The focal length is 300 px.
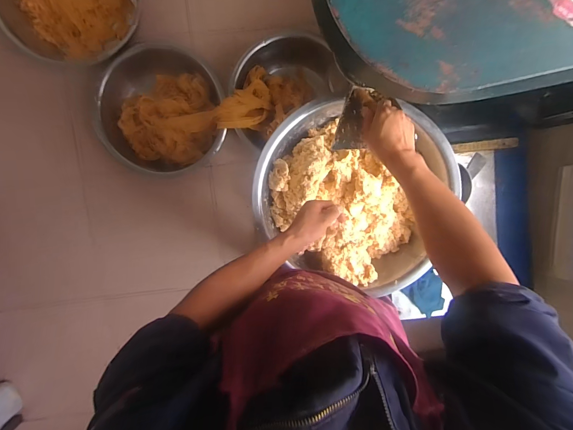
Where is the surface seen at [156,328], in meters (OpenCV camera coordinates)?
(-0.163, 0.142, 0.379)

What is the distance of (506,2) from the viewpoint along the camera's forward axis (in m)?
0.31

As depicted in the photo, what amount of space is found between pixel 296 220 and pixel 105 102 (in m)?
1.18

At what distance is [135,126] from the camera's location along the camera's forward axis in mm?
1383

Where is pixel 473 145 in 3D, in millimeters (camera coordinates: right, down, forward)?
(601, -224, 969)

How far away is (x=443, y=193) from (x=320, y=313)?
0.26 m

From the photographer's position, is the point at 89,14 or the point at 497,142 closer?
the point at 497,142

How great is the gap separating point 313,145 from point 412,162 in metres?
0.26

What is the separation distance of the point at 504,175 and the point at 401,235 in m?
0.55

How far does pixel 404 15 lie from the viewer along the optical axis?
30.9 centimetres

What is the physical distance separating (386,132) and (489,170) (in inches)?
27.01

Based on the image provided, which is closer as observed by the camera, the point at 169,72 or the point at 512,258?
the point at 512,258

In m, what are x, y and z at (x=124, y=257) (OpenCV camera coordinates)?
(-0.957, 0.248, 1.774)

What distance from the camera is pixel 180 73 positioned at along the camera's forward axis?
136.5 centimetres

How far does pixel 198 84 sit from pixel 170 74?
4.95 inches

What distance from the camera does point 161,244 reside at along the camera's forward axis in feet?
5.74

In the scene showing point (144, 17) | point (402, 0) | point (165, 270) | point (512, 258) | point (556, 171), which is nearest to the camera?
point (402, 0)

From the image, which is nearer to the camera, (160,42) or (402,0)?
(402,0)

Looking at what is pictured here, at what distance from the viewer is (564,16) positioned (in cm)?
31.2

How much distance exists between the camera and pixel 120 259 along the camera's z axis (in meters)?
1.79

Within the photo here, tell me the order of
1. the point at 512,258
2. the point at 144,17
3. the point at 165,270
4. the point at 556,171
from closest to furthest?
the point at 556,171, the point at 512,258, the point at 144,17, the point at 165,270

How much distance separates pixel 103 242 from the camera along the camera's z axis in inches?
67.77

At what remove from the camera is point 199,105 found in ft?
4.64
